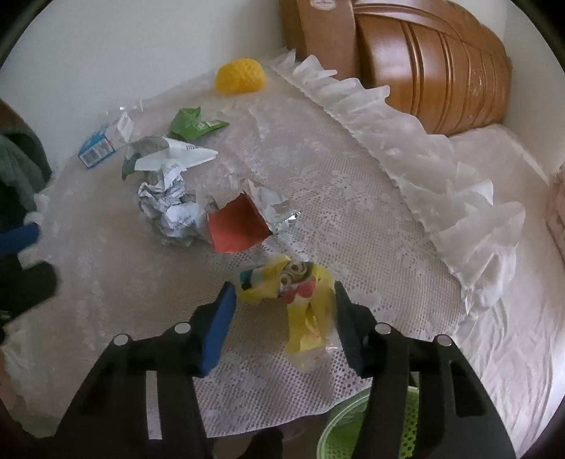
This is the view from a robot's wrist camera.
### Quick one: point (413, 215) nearer the lens than point (238, 116)? True or false?
True.

### which one closer to camera, point (417, 168) or point (172, 127)?
point (417, 168)

### how about point (429, 381), is it farther than 0.02 meters from the camera
True or false?
True.

### For this photo, is point (377, 106) or point (168, 348) closer to the camera?
point (168, 348)

### In the actual world, point (417, 168) is how far from point (377, 106) in m? Leave out the unit.
0.116

